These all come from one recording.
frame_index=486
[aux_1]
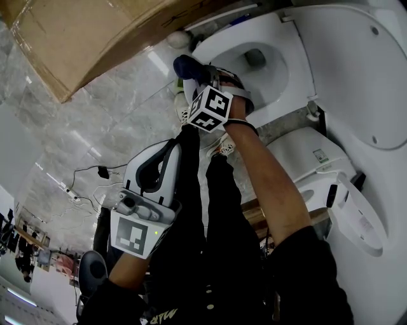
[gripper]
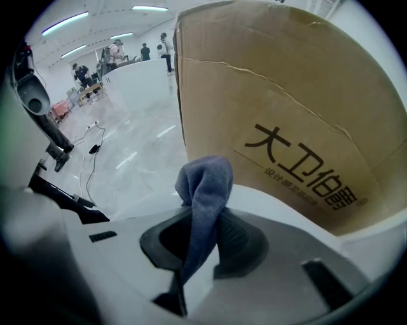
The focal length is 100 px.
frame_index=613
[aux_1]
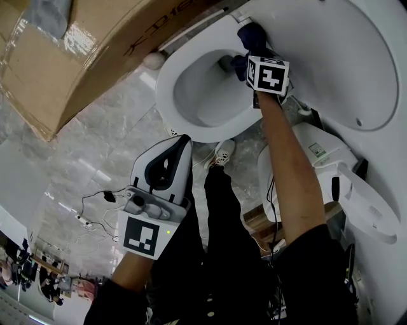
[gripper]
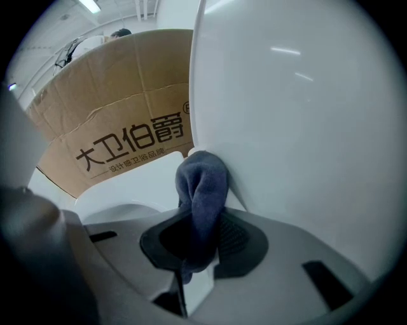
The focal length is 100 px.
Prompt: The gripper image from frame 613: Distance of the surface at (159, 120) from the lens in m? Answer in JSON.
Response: {"answer_m": 0.218}

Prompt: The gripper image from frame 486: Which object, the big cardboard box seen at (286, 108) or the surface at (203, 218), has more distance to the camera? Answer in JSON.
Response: {"answer": "big cardboard box seen at (286, 108)"}

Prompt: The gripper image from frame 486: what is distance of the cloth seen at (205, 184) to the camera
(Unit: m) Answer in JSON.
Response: {"answer_m": 0.099}

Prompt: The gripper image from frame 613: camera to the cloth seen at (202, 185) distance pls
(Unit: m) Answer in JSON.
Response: {"answer_m": 0.099}

